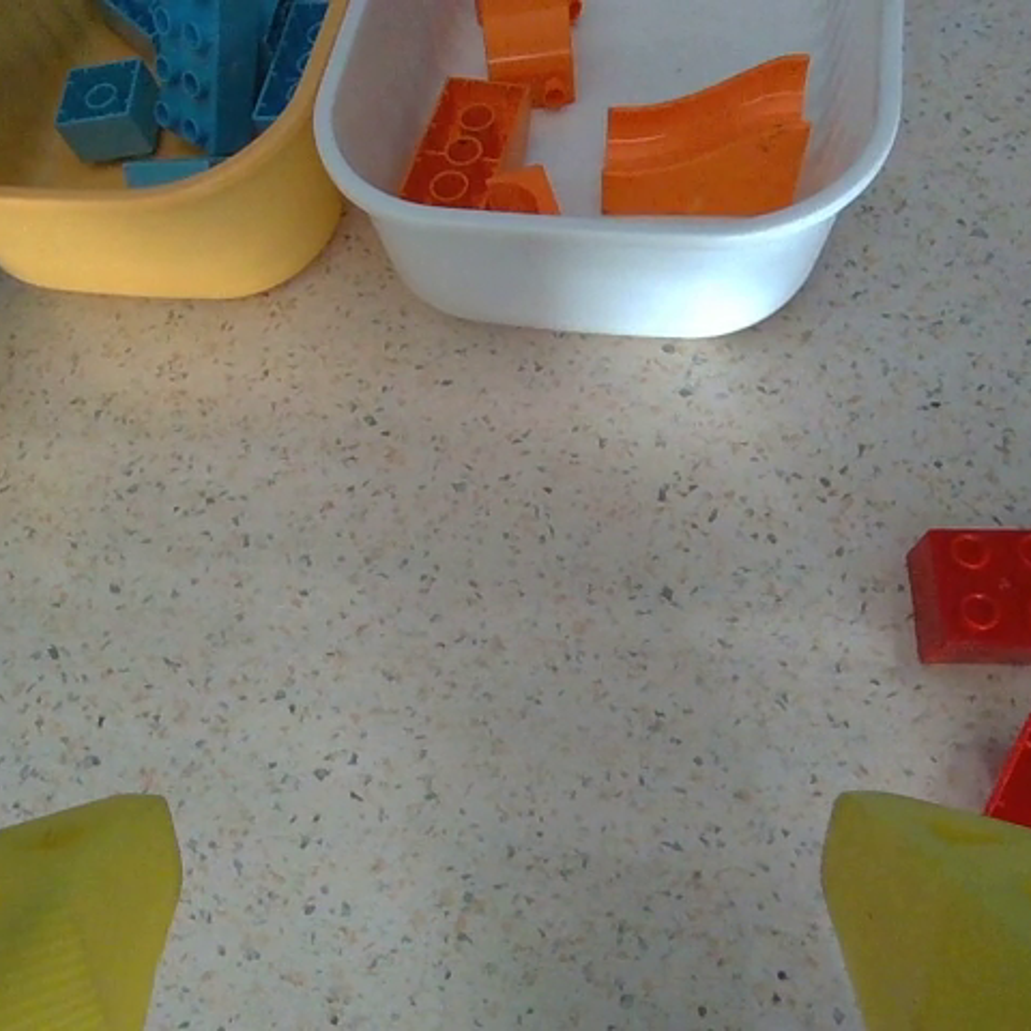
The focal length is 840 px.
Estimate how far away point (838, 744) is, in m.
0.220
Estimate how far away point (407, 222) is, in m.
0.228
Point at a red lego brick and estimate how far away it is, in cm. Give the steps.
Position in the image: (1002, 596)
Edges: (1027, 661), (1030, 530)
Apparent size = √((1030 − 1027)² + (661 − 530)²) = 131 px
Actual size ≈ 3.3 cm
Depth = focal length × actual size / apparent size = 840 × 3.3 / 131 = 21.2 cm
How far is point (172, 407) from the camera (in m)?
0.293
